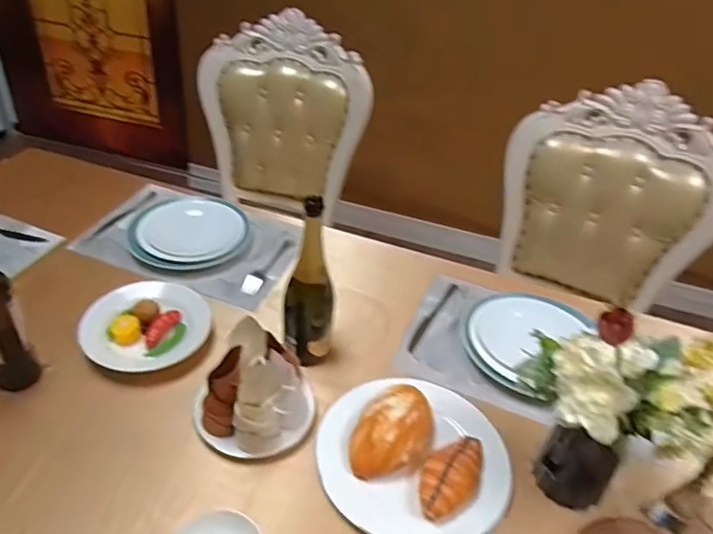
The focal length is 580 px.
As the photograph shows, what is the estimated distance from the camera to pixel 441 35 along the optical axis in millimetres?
1432

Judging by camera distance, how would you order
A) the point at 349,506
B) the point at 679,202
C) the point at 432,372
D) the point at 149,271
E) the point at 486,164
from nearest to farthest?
1. the point at 349,506
2. the point at 432,372
3. the point at 149,271
4. the point at 679,202
5. the point at 486,164

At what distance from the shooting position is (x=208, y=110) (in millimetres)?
1775

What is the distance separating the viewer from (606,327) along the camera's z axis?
63.3 centimetres

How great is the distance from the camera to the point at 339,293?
1.190 m

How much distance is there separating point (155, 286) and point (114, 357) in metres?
0.151

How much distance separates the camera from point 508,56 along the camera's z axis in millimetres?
1444

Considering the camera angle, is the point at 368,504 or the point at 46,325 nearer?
the point at 368,504

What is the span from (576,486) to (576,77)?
3.311 feet

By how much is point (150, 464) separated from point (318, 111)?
1.190 metres

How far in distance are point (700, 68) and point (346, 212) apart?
99.8 centimetres

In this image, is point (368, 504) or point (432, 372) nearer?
point (368, 504)

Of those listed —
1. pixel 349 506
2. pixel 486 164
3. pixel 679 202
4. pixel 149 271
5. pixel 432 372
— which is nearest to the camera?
pixel 349 506

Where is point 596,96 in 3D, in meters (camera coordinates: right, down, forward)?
(0.583, -0.417, 1.456)

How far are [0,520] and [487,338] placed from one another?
81.9 centimetres

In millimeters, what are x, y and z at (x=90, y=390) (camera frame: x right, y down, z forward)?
(-443, 206, 927)

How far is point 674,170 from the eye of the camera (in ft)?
4.734

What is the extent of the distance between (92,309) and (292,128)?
95.5cm

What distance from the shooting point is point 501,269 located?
1708 mm

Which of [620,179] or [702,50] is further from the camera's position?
[620,179]

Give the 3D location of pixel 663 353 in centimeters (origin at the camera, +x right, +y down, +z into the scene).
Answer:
(38.1, 10.7, 74.8)

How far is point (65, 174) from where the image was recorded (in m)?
1.713

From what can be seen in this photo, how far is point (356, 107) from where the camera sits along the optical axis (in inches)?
66.92
